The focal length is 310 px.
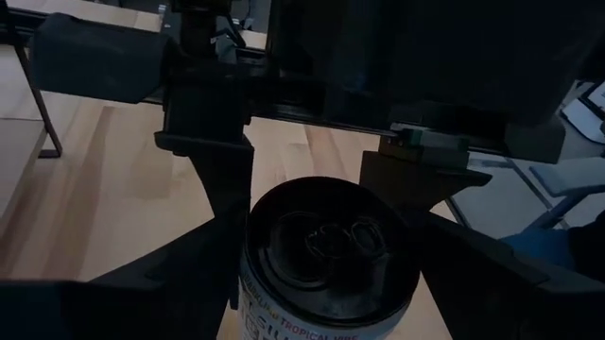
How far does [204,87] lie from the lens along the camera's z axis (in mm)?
92

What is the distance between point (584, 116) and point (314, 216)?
4055 mm

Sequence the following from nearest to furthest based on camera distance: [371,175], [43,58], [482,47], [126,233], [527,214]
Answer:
[482,47] → [43,58] → [371,175] → [126,233] → [527,214]

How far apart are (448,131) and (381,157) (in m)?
0.031

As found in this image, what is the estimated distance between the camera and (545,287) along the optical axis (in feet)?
0.190

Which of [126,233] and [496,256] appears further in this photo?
[126,233]

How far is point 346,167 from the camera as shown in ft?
1.477

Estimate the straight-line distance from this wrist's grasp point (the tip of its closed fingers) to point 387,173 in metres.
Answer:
0.042

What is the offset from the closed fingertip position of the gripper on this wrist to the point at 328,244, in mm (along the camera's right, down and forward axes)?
(-3, 3, -15)

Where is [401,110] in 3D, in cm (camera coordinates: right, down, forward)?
(3.6, -2.3, 11.5)

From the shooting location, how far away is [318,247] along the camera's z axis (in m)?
0.093

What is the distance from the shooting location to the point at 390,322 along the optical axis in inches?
3.34

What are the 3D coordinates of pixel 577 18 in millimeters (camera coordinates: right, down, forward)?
(45, -26, 50)

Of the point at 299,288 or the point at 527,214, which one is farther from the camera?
the point at 527,214

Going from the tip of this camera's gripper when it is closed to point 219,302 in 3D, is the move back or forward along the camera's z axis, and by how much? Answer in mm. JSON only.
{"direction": "back", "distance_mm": 24}

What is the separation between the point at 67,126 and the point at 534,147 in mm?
447

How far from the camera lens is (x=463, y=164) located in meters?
0.120

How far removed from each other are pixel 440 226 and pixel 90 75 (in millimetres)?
104

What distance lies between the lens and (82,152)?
1.127ft

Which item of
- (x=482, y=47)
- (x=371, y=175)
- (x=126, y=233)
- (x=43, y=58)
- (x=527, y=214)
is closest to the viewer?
(x=482, y=47)

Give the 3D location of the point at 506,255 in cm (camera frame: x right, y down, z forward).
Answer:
(4.8, 2.0, 7.2)

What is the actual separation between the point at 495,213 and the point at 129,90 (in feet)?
6.980

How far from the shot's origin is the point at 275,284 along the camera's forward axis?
84 millimetres

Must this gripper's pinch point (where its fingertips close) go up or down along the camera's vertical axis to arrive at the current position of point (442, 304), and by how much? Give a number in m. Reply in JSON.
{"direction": "down", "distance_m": 0.020}

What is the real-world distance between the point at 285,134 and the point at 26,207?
0.306 metres

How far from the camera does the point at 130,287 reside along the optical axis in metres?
0.046

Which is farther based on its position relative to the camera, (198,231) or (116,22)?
(116,22)
